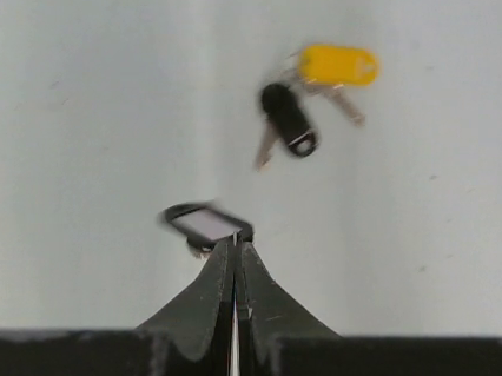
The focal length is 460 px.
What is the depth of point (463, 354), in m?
0.033
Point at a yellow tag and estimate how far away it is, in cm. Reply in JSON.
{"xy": [323, 64], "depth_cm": 28.9}
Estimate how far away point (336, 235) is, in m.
0.300
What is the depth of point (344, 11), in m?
0.295
